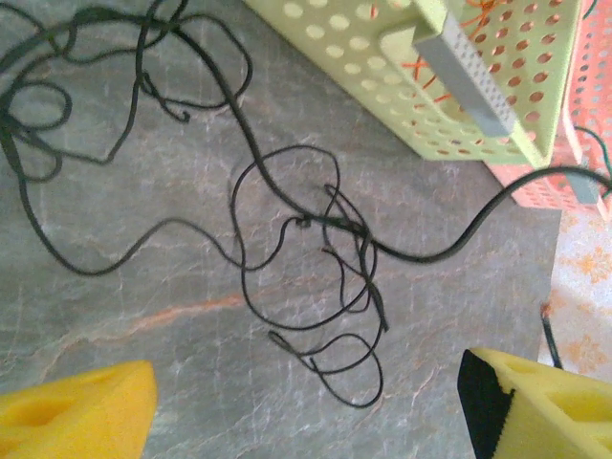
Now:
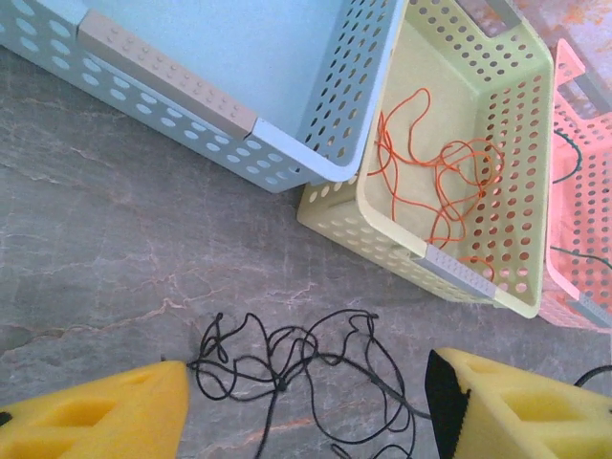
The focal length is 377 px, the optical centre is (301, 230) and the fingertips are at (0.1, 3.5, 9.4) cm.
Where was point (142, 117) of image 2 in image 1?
out of view
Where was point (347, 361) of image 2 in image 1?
[295, 223]
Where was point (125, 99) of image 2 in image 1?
out of view
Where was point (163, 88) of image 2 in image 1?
out of view
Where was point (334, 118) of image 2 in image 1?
out of view
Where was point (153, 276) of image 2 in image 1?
out of view
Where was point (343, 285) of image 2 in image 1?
[295, 111]
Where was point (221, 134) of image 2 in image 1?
out of view
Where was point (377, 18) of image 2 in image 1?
out of view
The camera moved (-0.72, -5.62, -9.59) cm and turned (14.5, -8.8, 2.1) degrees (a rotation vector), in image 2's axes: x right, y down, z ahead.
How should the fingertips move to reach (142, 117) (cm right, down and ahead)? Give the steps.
In image 1: out of view, so can't triangulate
Depth ≈ 22.3 cm
Right of the camera = (x - centre x) · depth / focal length = (142 - 301) · 22.3 / 377 = -9.4 cm
Down from the camera = (y - centre y) · depth / focal length = (117 - 230) · 22.3 / 377 = -6.7 cm
Offset = (right, down, depth) - fingertips = (-9.4, -6.7, 22.3) - (0.1, 3.5, 9.4) = (-9.5, -10.2, 12.9) cm
Would closing now pinch that exact spot? no
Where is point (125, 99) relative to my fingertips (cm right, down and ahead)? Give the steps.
In image 1: out of view, so can't triangulate
Depth ≈ 20.9 cm
Right of the camera = (x - centre x) · depth / focal length = (125 - 301) · 20.9 / 377 = -9.8 cm
Down from the camera = (y - centre y) · depth / focal length = (99 - 230) · 20.9 / 377 = -7.3 cm
Offset = (right, down, depth) - fingertips = (-9.8, -7.3, 20.9) - (0.1, 3.5, 9.4) = (-9.9, -10.8, 11.5) cm
Would closing now pinch that exact spot? no
